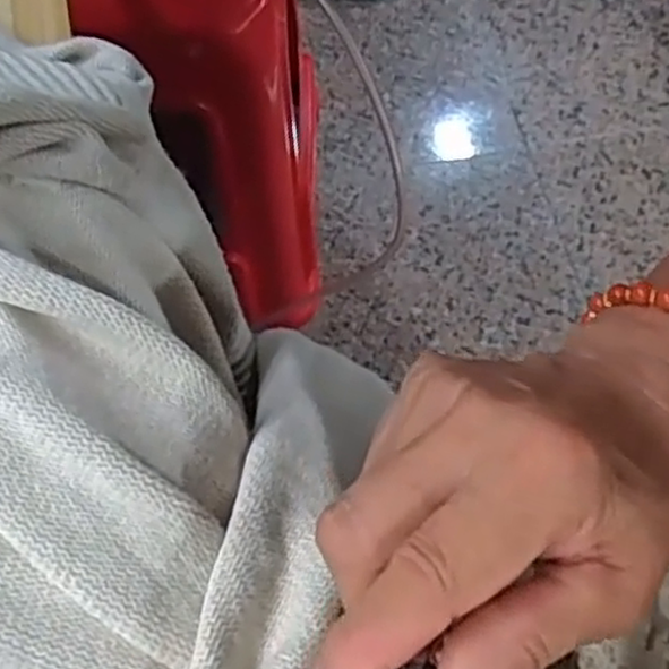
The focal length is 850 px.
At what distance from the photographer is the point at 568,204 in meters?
1.222

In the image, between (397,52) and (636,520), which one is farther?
(397,52)

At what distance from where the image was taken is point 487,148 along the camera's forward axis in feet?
4.100

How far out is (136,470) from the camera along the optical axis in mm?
265

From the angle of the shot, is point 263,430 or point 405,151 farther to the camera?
point 405,151

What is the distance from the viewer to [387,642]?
21.1 cm

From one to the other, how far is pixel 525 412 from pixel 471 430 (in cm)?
1.5

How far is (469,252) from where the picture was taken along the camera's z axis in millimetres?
1182

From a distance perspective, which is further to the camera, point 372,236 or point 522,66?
point 522,66

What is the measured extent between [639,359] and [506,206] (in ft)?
3.173

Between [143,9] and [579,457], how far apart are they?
1.984 ft

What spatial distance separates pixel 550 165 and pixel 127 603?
1.101m

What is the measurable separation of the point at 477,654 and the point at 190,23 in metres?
0.601

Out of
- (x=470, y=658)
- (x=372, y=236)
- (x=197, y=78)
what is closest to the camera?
(x=470, y=658)

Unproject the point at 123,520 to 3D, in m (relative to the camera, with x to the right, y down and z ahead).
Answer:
(-0.066, 0.057, 0.268)

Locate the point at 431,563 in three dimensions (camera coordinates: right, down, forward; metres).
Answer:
(0.023, 0.054, 0.211)

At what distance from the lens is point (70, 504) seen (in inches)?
10.35

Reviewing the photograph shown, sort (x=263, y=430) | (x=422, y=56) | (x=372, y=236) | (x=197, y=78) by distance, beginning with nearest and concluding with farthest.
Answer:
(x=263, y=430), (x=197, y=78), (x=372, y=236), (x=422, y=56)

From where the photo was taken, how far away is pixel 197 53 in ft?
2.314

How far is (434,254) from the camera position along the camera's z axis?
117.9 centimetres

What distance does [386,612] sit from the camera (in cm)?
21.3

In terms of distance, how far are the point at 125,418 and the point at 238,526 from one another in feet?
0.168

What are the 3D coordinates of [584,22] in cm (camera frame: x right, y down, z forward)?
(40.2, -50.3, 134.1)
